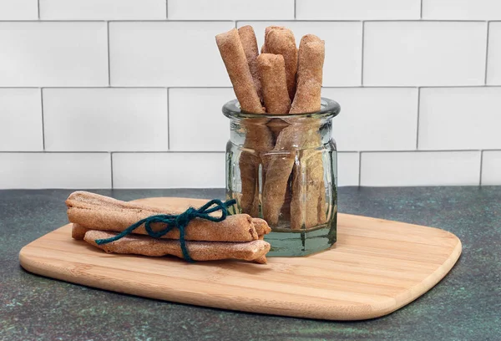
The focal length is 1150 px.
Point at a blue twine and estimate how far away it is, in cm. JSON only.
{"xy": [177, 222], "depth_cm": 105.7}
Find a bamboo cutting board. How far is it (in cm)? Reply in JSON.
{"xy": [276, 285], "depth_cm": 101.0}
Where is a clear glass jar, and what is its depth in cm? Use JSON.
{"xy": [285, 176], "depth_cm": 107.2}
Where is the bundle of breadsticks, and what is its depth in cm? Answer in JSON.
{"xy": [196, 231], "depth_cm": 106.0}
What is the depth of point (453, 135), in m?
1.40
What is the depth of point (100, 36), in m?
1.36
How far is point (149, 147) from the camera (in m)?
1.39
